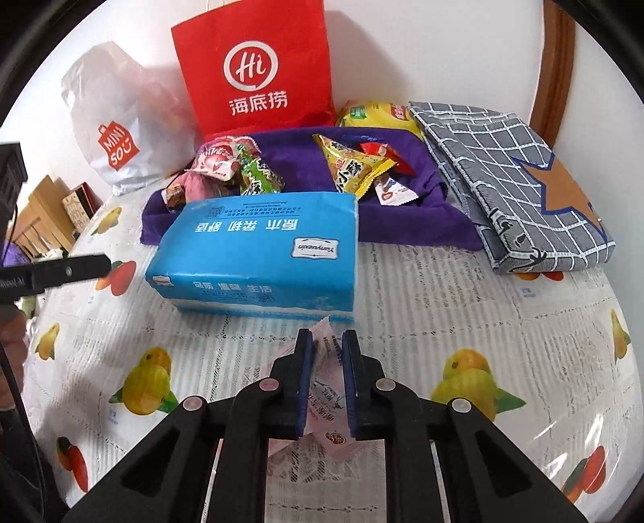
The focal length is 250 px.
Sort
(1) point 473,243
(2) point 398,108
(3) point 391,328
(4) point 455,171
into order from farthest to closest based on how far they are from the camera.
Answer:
1. (2) point 398,108
2. (4) point 455,171
3. (1) point 473,243
4. (3) point 391,328

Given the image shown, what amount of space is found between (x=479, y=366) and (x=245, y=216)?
0.20 metres

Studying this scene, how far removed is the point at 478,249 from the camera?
21.1cm

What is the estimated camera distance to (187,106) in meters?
0.33

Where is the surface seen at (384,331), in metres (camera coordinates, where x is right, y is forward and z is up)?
(0.041, 0.173, -0.042)

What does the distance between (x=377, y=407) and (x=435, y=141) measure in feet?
1.02

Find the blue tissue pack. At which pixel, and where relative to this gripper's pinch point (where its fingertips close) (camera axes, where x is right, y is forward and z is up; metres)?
(258, 250), offset (-0.044, 0.020, 0.051)

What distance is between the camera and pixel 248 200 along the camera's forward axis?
0.18 m

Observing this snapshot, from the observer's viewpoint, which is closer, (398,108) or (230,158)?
(230,158)

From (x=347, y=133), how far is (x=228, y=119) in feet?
0.65

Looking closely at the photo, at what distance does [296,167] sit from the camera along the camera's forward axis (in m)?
0.31

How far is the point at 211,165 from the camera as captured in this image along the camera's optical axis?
0.756ft

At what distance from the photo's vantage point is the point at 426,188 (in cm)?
22.2

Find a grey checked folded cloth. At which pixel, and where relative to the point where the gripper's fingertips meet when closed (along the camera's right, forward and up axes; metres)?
(511, 181), offset (0.246, 0.118, 0.160)

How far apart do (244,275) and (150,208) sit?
21.2cm

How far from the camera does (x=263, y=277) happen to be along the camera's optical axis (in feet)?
0.46

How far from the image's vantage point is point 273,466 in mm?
116

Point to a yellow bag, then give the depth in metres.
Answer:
(374, 115), 0.340 metres

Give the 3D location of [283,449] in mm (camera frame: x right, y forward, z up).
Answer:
(-27, 123, -109)

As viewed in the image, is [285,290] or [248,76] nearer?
[285,290]
